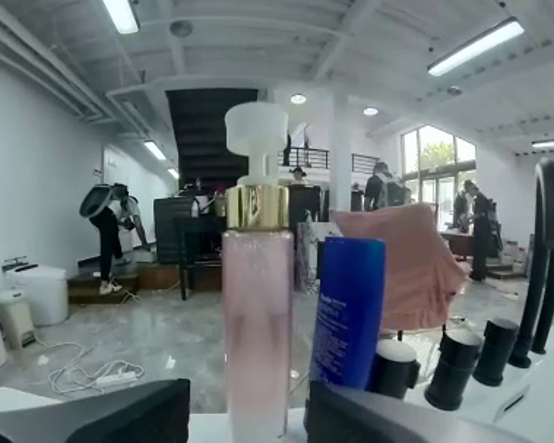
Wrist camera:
Query: What is the distance between the camera and the surface at <412, 116>? Answer in a sentence.
Result: It's roughly 11.5 ft from the lens.
Query: Which one is more in the foreground, the surface at <69, 125> or the pink bottle located at <257, 331>? Tell me briefly.
Result: Should be the pink bottle located at <257, 331>.
Query: How far into the scene is the blue bottle located at <351, 307>, counting from the camera? Answer in a sentence.
Result: I'd estimate 0.5 ft.
Query: Which of the surface at <46, 247> or the surface at <341, 224> is the shorter distance from the camera? Answer in a sentence.
Result: The closer one is the surface at <341, 224>.
Query: In this picture, how far from the camera is the surface at <335, 313>? Tell me briefly.
Result: About 0.5 ft from the camera.
Query: Please determine how far apart the pink bottle located at <257, 331> and the blue bottle located at <351, 307> are. Answer in a sentence.
Result: It's about 0.2 ft.
Query: Which one is farther, camera-wise: the surface at <350, 279> or the surface at <177, 325>? Answer in a sentence.
Result: That's the surface at <177, 325>.
